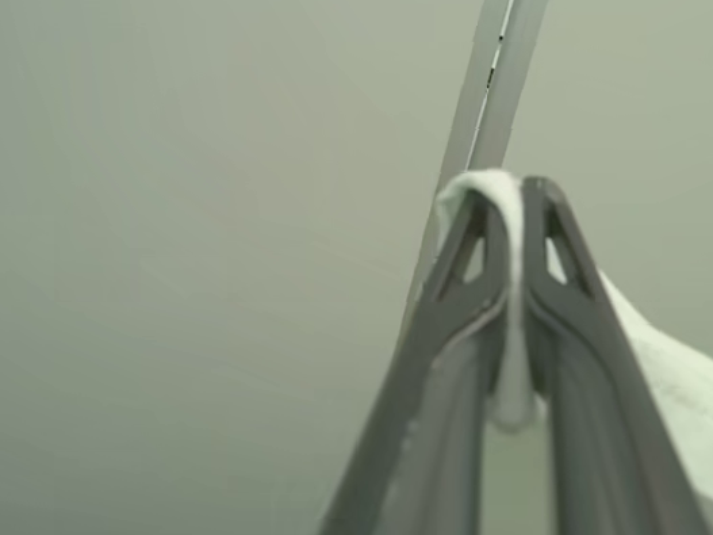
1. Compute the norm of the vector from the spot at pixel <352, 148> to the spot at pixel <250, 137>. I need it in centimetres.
Approx. 10.6 cm.
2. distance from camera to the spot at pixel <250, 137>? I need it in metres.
Approx. 0.695 m.
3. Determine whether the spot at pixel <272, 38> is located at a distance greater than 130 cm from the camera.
No.
